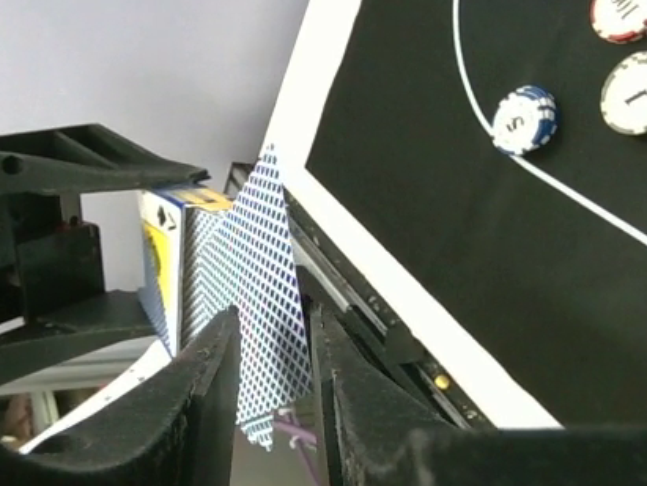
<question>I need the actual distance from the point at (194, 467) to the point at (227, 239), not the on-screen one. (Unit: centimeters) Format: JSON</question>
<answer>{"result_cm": 11.7}</answer>
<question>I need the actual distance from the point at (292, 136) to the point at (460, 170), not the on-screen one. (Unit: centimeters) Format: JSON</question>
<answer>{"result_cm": 24.5}</answer>
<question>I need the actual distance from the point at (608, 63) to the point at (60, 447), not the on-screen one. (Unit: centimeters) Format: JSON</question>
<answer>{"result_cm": 37.5}</answer>
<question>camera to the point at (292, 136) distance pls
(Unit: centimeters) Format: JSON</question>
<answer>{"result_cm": 65.2}</answer>
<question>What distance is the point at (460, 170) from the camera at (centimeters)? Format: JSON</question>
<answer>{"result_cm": 45.6}</answer>
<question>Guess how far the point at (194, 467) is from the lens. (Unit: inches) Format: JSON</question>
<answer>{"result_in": 3.6}</answer>
